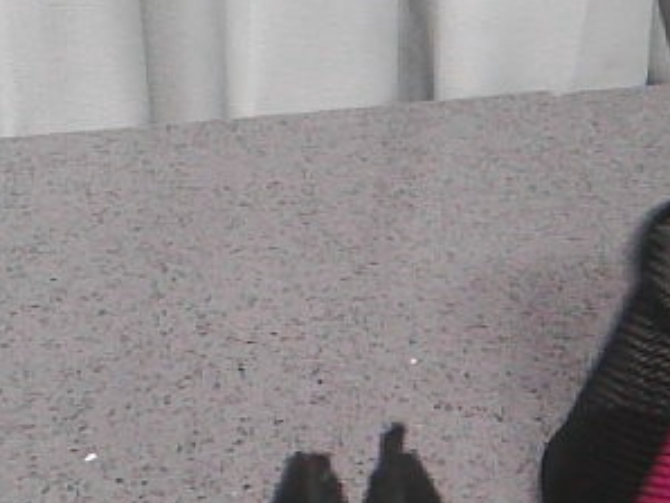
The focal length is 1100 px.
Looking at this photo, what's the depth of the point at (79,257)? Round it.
I'd estimate 46 centimetres.

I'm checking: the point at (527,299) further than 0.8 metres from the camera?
no

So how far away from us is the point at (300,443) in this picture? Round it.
It's 38 centimetres away.

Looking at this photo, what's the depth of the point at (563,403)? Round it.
That's 41 centimetres.

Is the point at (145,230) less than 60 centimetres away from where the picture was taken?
yes

